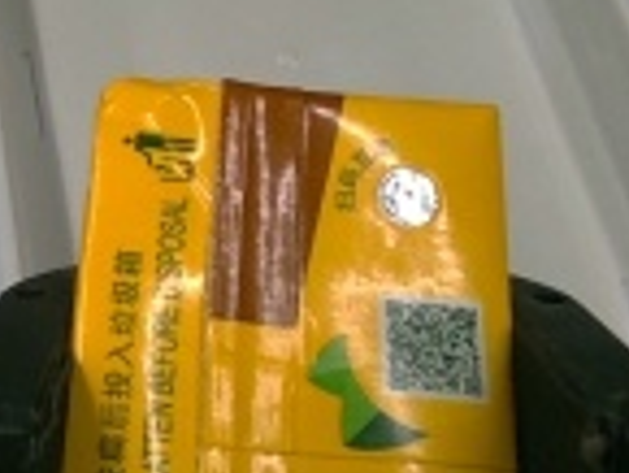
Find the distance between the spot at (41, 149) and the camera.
296 millimetres.
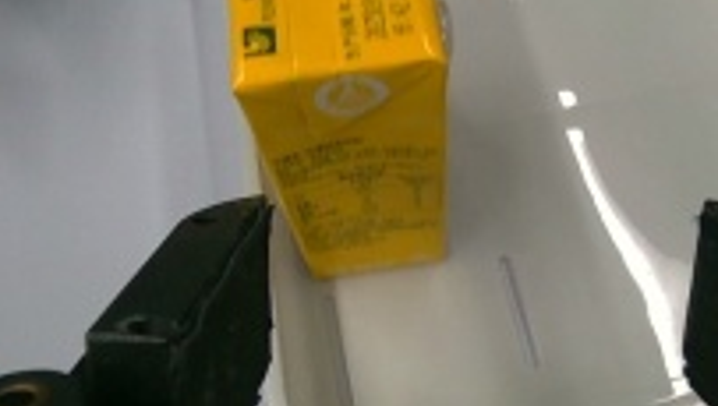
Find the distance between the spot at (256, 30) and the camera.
148 millimetres.
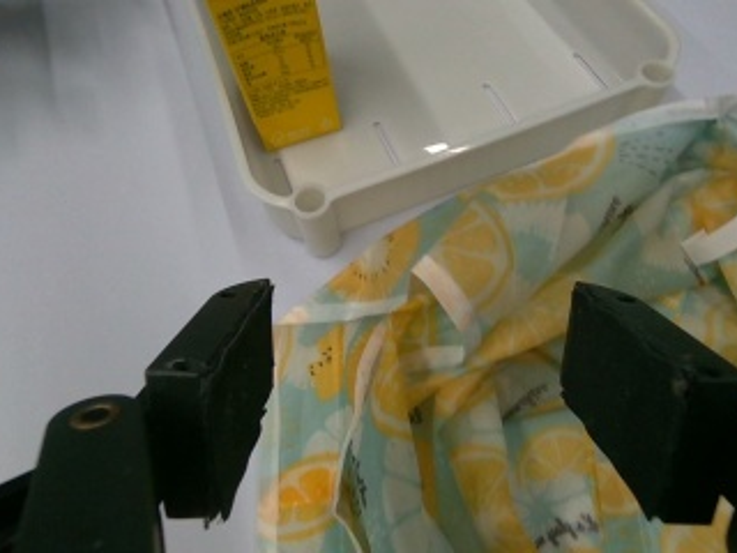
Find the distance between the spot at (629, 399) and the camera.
77 millimetres.
